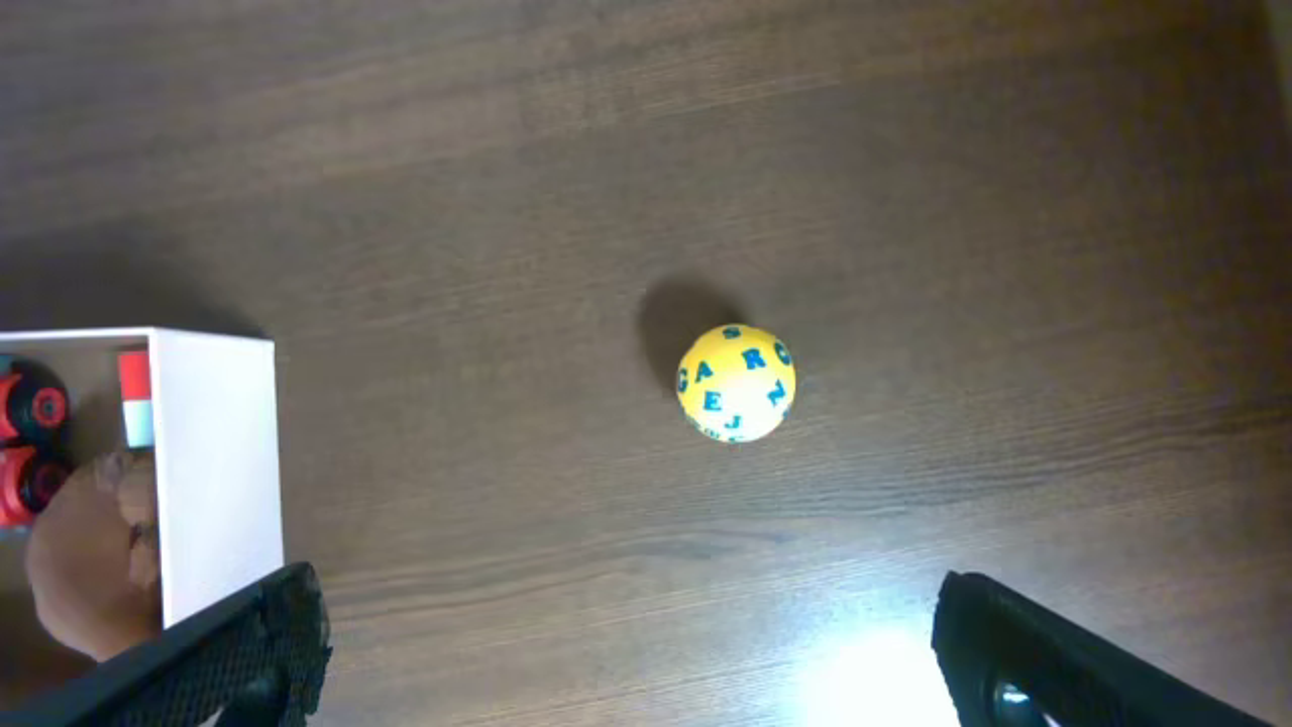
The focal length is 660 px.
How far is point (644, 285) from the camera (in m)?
0.408
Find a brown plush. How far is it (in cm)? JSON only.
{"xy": [91, 548], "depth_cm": 32.2}
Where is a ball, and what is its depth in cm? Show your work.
Position in the image: (737, 382)
Opposite edges: (735, 324), (735, 443)
Size in the image = 443 − 324 = 119 px
Real size ≈ 6.4 cm
Depth = focal length × real size / size in the image = 660 × 6.4 / 119 = 35.5 cm
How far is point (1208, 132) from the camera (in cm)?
42.5
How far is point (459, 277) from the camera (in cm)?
40.4
